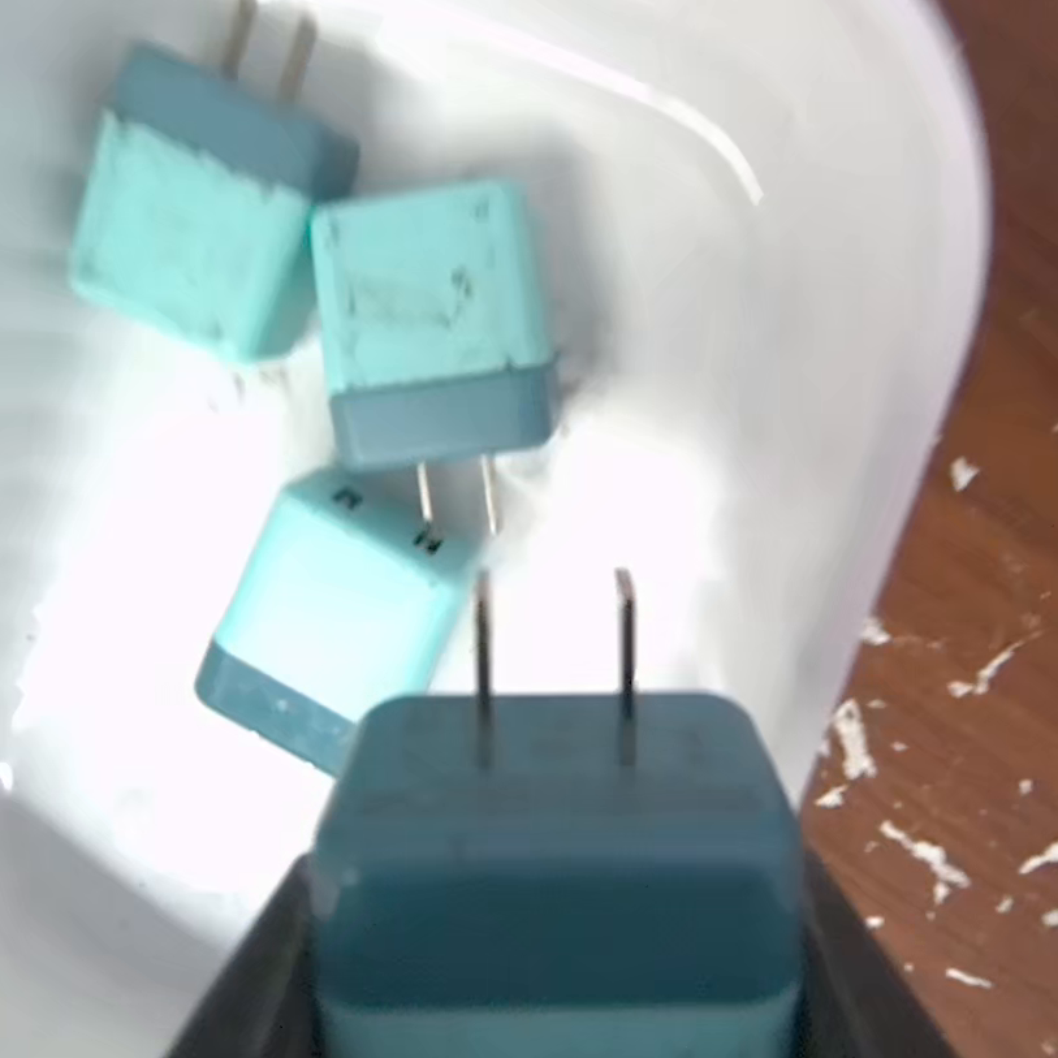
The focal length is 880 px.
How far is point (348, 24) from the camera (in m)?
0.183
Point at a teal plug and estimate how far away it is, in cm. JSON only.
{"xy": [552, 882], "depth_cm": 7.1}
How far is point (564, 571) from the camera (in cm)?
19.4
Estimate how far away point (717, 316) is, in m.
0.186
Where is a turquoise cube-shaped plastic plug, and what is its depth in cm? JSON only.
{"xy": [345, 612], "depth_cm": 16.9}
